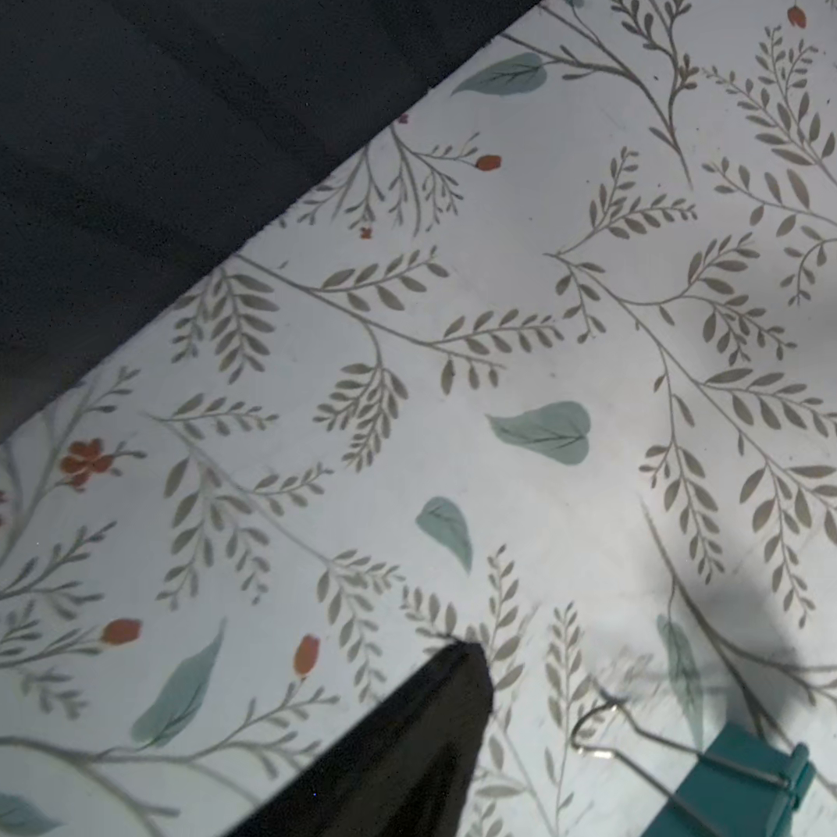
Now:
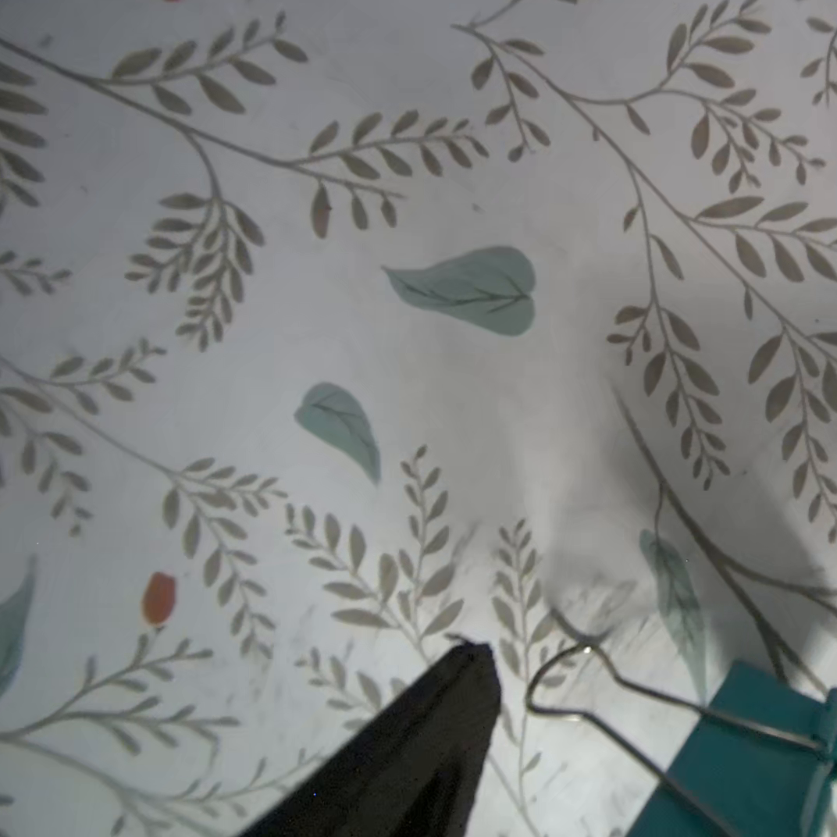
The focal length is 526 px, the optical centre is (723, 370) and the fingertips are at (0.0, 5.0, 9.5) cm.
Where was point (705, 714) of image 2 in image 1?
[702, 757]
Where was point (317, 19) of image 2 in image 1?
[456, 249]
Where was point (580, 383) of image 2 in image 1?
[617, 501]
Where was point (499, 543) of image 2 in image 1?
[553, 620]
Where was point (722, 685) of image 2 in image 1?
[715, 739]
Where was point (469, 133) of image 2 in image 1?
[551, 324]
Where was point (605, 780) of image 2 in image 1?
[622, 819]
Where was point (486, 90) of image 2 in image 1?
[564, 295]
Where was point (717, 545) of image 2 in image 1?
[714, 628]
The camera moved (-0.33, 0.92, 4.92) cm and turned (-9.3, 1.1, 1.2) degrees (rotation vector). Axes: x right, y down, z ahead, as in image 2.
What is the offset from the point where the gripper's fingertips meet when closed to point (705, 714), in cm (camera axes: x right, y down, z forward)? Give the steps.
Match in image 1: (702, 757)
Lens distortion: small, but non-square pixels can throw off triangulation
Depth: about 9.9 cm
Right of the camera: about -0.3 cm
Down from the camera: about 6.1 cm
Offset = (right, down, depth) - fingertips = (-0.3, 6.1, 9.9) - (0.0, 5.0, 9.5) = (-0.3, 1.1, 0.4) cm
If I closed now, would that point be between the fingertips? maybe
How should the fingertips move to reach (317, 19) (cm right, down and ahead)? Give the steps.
Match in image 1: (456, 249)
Lens distortion: small
Corrected for the turn = (456, 249) rotated by (9.3, -1.1, -1.2) degrees = (425, 159)
Parallax in y = 159 - 19 = 140 px
Pixels from centre = 159 - 370 = -211 px
Depth = (focal length * move down - pixels from centre * move ahead) / parallax = (526 * 0.92 - (-211) * 4.92) / 140 = (483.92 - (-1038.12)) / 140 = 1522.04 / 140 = 10.9 cm
Right of the camera: about -8.4 cm
Down from the camera: about -6.8 cm
Offset = (right, down, depth) - fingertips = (-8.4, -6.8, 10.9) - (0.0, 5.0, 9.5) = (-8.4, -11.8, 1.4) cm
If I closed now, would that point be between the fingertips? no
